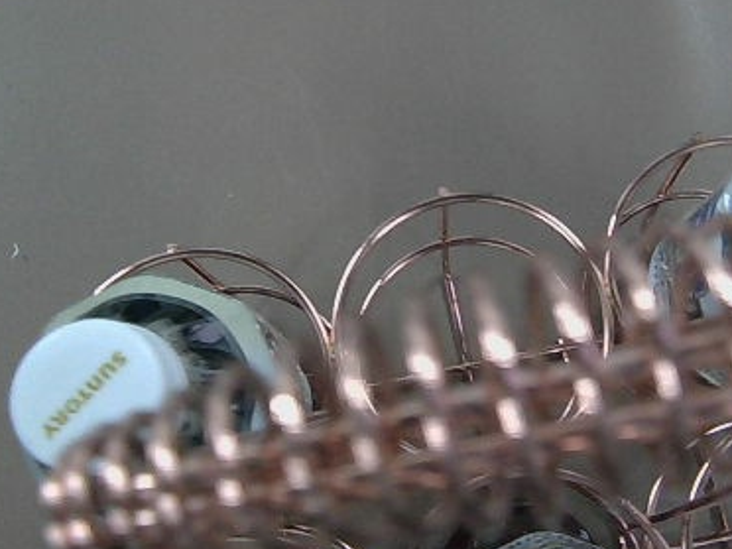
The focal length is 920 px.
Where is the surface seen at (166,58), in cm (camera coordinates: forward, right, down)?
(44.0, -9.4, -10.3)

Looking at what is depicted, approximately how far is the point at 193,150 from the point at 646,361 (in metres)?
0.299

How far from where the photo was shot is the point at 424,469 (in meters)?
0.173

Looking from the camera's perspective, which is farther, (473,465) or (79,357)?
(79,357)

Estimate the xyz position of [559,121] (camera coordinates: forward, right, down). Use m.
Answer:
(0.416, 0.090, -0.071)

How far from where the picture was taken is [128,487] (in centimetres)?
18.0

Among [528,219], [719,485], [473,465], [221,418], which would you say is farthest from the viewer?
[528,219]

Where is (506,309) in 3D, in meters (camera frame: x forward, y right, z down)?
(0.399, 0.062, 0.016)

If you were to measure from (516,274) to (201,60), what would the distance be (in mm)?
181

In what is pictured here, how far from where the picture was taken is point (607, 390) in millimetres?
170

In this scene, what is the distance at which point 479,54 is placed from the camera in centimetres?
42.7

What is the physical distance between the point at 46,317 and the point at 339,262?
0.130 metres

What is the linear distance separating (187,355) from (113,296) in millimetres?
33

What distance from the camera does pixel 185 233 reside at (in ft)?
1.376

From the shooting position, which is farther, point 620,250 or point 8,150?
point 8,150

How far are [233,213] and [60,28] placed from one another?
129 millimetres

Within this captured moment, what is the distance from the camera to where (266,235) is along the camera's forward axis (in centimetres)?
41.6

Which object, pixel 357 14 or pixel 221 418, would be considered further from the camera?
pixel 357 14

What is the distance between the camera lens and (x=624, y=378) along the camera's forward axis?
0.558ft

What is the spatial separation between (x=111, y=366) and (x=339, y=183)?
227 mm

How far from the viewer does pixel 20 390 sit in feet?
0.671

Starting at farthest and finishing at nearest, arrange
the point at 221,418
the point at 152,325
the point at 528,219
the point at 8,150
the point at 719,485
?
the point at 8,150 > the point at 528,219 > the point at 719,485 > the point at 152,325 > the point at 221,418

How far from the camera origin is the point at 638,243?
39.2 cm
